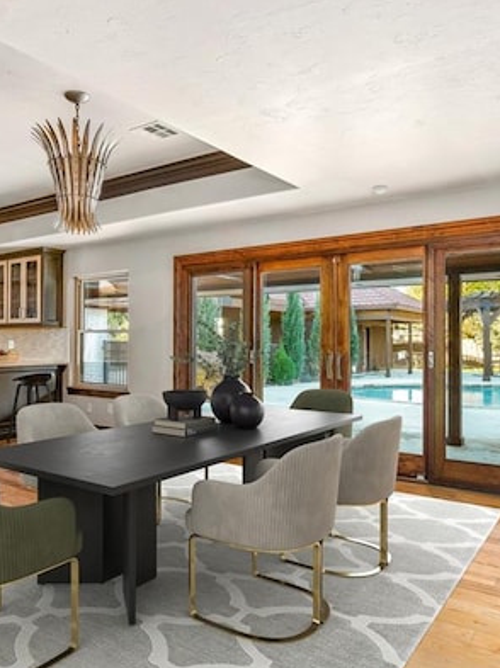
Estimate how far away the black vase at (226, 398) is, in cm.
346.1
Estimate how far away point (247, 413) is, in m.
3.340
